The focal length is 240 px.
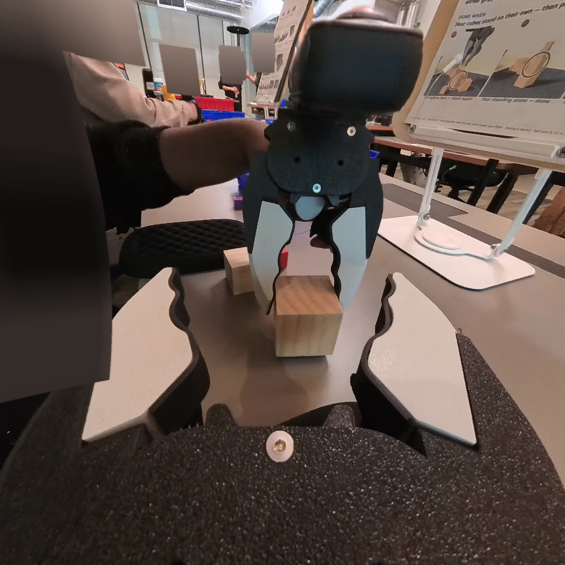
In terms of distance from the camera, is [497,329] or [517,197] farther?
[517,197]

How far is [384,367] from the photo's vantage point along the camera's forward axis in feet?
0.231

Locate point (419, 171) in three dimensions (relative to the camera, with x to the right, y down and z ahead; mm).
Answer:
(1518, -1227, 2626)

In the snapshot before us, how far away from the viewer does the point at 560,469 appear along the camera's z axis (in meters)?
0.157

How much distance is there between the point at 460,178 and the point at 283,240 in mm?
1946

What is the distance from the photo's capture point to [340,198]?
17.9cm

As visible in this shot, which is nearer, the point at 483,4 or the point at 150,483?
the point at 150,483

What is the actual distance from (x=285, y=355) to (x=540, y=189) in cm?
37.0

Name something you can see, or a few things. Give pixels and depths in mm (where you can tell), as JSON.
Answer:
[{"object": "small red cube", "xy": [284, 258]}, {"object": "white stand", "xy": [458, 250], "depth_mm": 382}, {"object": "grey table", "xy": [499, 327], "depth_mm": 260}]

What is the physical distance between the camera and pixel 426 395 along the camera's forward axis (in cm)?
6.3

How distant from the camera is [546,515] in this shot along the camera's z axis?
44 mm

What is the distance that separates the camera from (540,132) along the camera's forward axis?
0.839ft

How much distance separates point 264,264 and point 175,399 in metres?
0.129

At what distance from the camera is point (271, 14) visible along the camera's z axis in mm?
4906

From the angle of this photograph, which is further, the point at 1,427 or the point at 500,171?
the point at 500,171

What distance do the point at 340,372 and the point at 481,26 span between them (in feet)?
1.521

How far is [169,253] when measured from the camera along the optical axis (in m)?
0.306

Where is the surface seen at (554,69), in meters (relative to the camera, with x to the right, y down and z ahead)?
(0.286, -0.223, 0.249)
